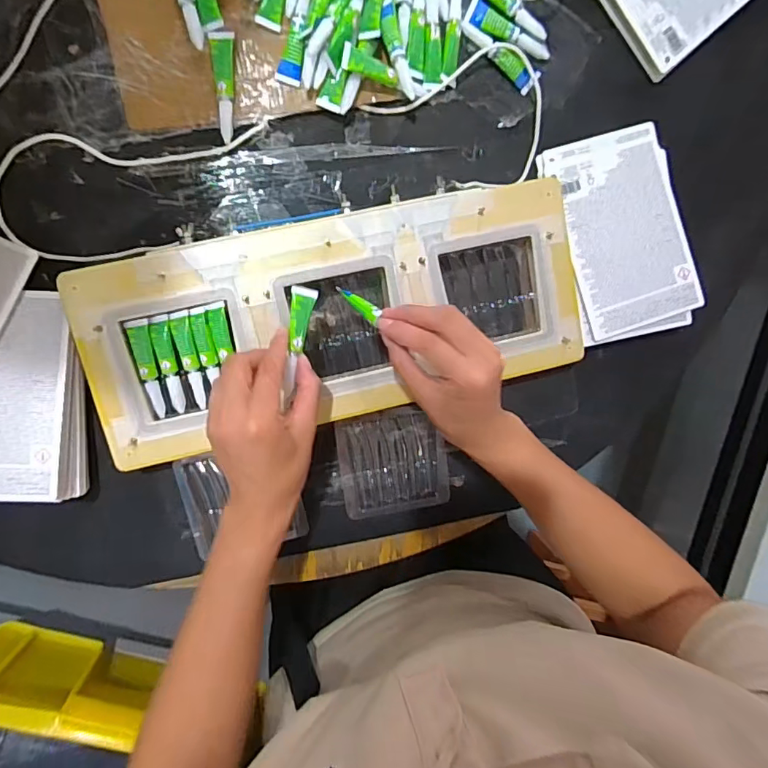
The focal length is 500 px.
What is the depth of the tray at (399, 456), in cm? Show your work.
Edges: (338, 474), (447, 452)
Actual size ≈ 10.9 cm
Size in pixels = √((447 - 338)² + (474 - 452)²) = 111 px
Depth = focal length · actual size / size in pixels = 500 · 10.9 / 111 = 49.1 cm
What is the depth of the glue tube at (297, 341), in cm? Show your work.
Edges: (300, 285), (289, 406)
Actual size ≈ 9.4 cm
Size in pixels = √((300 - 289)² + (406 - 285)²) = 121 px
Depth = focal length · actual size / size in pixels = 500 · 9.4 / 121 = 38.8 cm
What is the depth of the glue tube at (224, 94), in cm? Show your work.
Edges: (221, 30), (224, 143)
Actual size ≈ 9.4 cm
Size in pixels = √((224 - 221)² + (143 - 30)²) = 113 px
Depth = focal length · actual size / size in pixels = 500 · 9.4 / 113 = 41.6 cm
